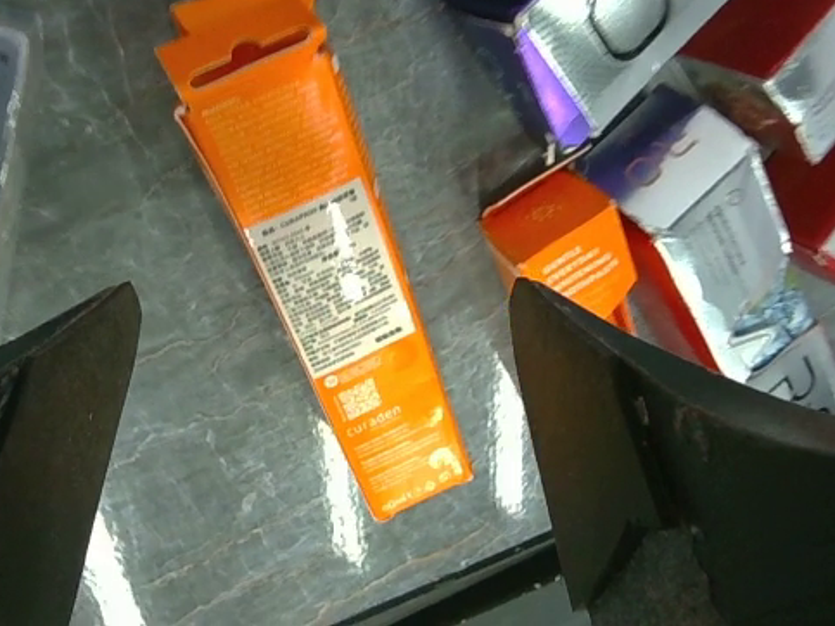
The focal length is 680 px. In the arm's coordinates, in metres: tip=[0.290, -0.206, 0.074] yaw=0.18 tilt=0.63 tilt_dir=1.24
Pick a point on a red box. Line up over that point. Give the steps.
Red box: at (825, 199)
Spot straight below the gripper: (279, 245)
Error right in the picture ~ 0.211 m
Error up in the picture ~ -0.011 m, ignoring height (the point only appears above the landing spot because of the viewpoint)
Picture right, in the arm's axes = (cos(yaw), sin(yaw)) = (cos(0.18), sin(0.18)) = (0.984, 0.179)
Picture up, in the arm's axes = (-sin(yaw), cos(yaw)) = (-0.179, 0.984)
Move = error right * picture right + error up * picture up = 0.211 * (0.984, 0.179) + (-0.011) * (-0.179, 0.984) = (0.210, 0.027) m
Goal = tip + move = (0.290, -0.206) + (0.210, 0.027) = (0.500, -0.179) m
Length of the move = sqrt(0.210**2 + 0.027**2) = 0.212 m
Lined up to begin with (within 0.02 m)? 0.212 >= 0.02, so no
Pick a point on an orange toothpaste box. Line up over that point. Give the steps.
Orange toothpaste box: at (263, 113)
Spot straight below the gripper: (279, 245)
Error right in the picture ~ -0.003 m
Error up in the picture ~ 0.036 m
Picture right, in the arm's axes = (cos(yaw), sin(yaw)) = (cos(0.18), sin(0.18)) = (0.984, 0.179)
Picture up, in the arm's axes = (-sin(yaw), cos(yaw)) = (-0.179, 0.984)
Move = error right * picture right + error up * picture up = -0.003 * (0.984, 0.179) + 0.036 * (-0.179, 0.984) = (-0.009, 0.035) m
Goal = tip + move = (0.290, -0.206) + (-0.009, 0.035) = (0.281, -0.171) m
Length of the move = sqrt((-0.009)**2 + 0.035**2) = 0.036 m
Lined up to begin with (within 0.02 m)? 0.036 >= 0.02, so no
